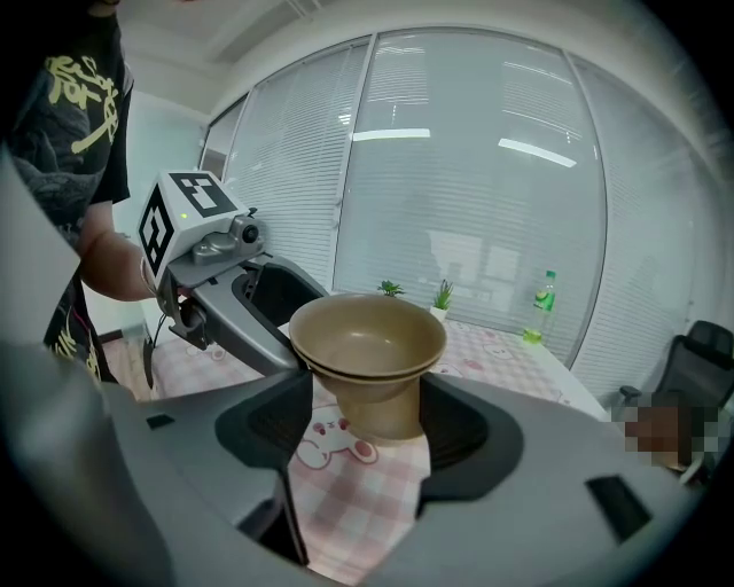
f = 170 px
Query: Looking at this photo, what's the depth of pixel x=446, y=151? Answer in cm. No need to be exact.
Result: 50 cm.
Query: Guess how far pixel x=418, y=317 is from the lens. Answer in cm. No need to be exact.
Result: 12 cm.
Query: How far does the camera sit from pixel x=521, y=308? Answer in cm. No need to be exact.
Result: 50 cm.
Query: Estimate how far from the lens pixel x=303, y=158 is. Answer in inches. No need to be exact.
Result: 28 in.
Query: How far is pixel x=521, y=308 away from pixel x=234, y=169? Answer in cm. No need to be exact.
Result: 183 cm.
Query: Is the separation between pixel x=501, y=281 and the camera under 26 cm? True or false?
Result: False.
